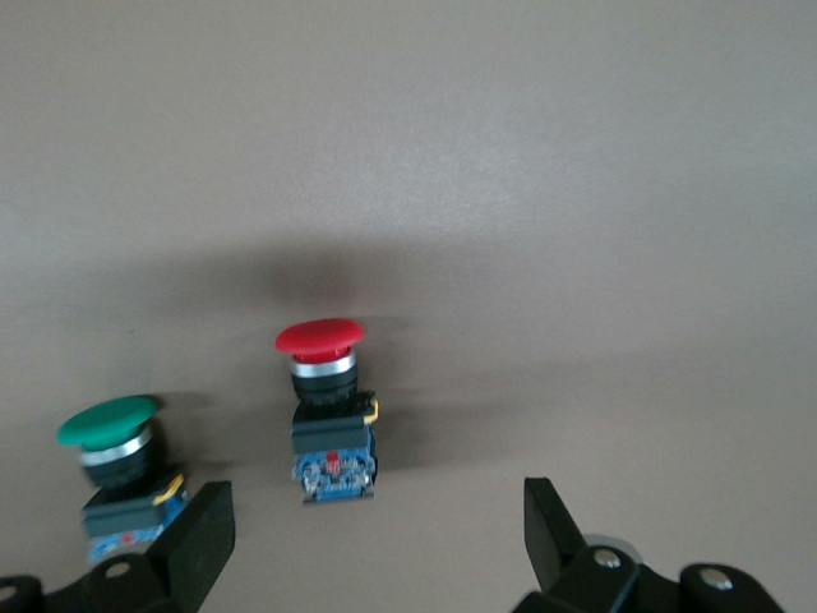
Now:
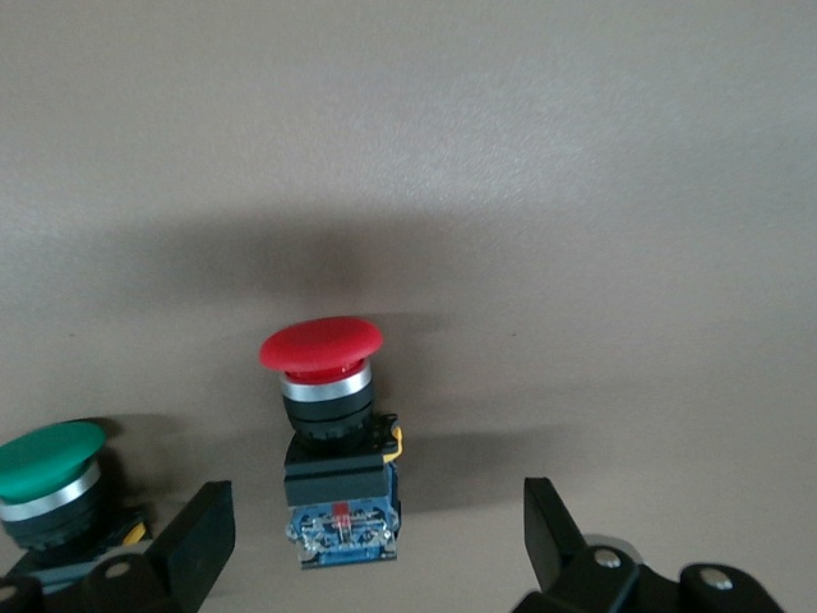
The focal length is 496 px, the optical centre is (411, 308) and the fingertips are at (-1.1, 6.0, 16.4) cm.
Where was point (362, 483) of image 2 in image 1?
[349, 437]
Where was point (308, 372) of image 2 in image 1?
[309, 355]
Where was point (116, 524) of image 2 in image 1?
[161, 474]
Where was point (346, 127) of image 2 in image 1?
[338, 180]
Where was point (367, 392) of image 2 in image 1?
[352, 371]
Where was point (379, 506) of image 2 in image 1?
[361, 455]
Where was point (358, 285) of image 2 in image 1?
[347, 295]
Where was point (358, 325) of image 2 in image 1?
[346, 324]
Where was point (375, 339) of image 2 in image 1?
[360, 333]
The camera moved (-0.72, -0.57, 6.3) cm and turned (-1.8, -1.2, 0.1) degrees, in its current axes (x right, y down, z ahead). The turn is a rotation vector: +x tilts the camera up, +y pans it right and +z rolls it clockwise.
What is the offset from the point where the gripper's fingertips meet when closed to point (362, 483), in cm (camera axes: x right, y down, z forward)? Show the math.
Same point in image 1: (349, 437)
Lens distortion: small
Corrected for the turn = (349, 437) rotated by (1.8, 1.2, -0.1) degrees = (360, 420)
Disparity in y = 420 − 483 = -63 px
Pixels from centre = 420 − 308 = 112 px
Depth = (focal length × move down − pixels from centre × move ahead) ÷ disparity = (496 × (-0.57) − 112 × 6.3) ÷ (-63) = (-282.72 − 705.6) ÷ (-63) = -988.32 ÷ (-63) = 15.7 cm
Right of the camera = (x − centre x) × depth ÷ focal length = (362 − 411) × 15.7 ÷ 496 = -1.6 cm
Down from the camera = (y − centre y) × depth ÷ focal length = (483 − 308) × 15.7 ÷ 496 = 5.5 cm
Offset = (right, down, depth) − fingertips = (-1.6, 5.5, 15.7) − (-1.1, 6.0, 16.4) = (-0.5, -0.5, -0.7) cm
Between the fingers? yes
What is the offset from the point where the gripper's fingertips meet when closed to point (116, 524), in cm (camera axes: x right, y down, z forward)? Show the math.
Same point in image 1: (161, 474)
Lens distortion: small
Corrected for the turn = (161, 474) rotated by (1.8, 1.2, -0.1) degrees = (177, 456)
Disparity in y = 456 − 524 = -68 px
Pixels from centre = 456 − 308 = 148 px
Depth = (focal length × move down − pixels from centre × move ahead) ÷ disparity = (496 × (-0.57) − 148 × 6.3) ÷ (-68) = (-282.72 − 932.4) ÷ (-68) = -1215.12 ÷ (-68) = 17.9 cm
Right of the camera ≈ -10.8 cm
Down from the camera ≈ 7.9 cm
Offset = (right, down, depth) − fingertips = (-10.8, 7.9, 17.9) − (-1.1, 6.0, 16.4) = (-9.7, 1.9, 1.5) cm
Between the fingers? no
